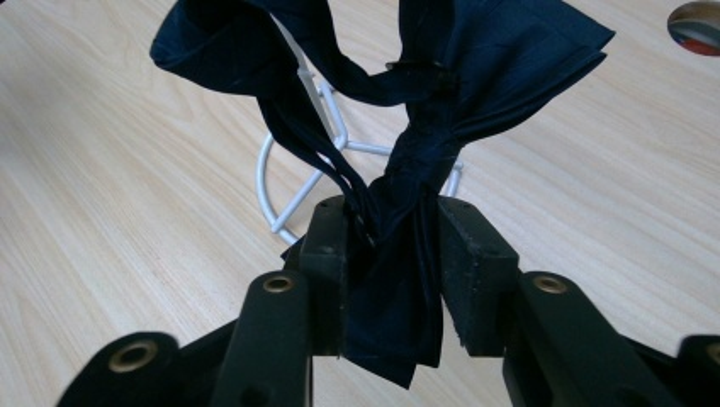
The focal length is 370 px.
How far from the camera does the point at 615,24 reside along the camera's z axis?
0.26 metres

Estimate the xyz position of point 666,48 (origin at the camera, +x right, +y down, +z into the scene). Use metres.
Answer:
(0.205, -0.103, 0.244)

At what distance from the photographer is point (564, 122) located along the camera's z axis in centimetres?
23.7

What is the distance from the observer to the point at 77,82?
32.7 cm

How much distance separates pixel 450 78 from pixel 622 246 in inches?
6.89

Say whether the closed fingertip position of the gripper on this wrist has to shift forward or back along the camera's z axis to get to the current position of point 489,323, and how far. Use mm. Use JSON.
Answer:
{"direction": "back", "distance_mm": 37}

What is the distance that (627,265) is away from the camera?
202mm

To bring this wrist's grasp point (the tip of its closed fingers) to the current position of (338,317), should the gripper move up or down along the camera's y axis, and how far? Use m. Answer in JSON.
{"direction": "down", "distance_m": 0.017}

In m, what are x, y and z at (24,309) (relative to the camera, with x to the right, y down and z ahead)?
(-0.229, 0.073, 0.252)

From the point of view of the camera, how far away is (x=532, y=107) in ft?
0.31

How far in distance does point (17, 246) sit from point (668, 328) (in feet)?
1.38

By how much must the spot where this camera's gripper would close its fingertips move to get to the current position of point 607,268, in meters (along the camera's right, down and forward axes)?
(0.128, 0.030, 0.090)

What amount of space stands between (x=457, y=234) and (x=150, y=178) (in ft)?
0.86

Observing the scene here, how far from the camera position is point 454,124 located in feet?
0.32

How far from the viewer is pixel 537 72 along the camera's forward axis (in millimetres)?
93

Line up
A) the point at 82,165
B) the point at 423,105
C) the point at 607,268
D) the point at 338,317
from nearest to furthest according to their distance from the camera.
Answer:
the point at 338,317
the point at 423,105
the point at 607,268
the point at 82,165

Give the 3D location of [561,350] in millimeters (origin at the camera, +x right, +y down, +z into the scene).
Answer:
(30, 22, 54)

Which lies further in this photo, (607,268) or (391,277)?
(607,268)

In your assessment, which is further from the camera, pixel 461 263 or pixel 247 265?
pixel 247 265

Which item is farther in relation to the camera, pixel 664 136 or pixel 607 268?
pixel 664 136

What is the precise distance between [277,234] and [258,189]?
3.5 cm

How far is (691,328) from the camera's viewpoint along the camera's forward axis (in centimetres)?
18.7

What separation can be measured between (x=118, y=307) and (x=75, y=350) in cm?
3.5

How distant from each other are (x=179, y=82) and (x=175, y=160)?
0.08 meters

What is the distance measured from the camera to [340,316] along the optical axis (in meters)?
0.07

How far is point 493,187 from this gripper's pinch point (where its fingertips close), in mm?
140

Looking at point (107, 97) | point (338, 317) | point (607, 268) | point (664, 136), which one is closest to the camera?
point (338, 317)
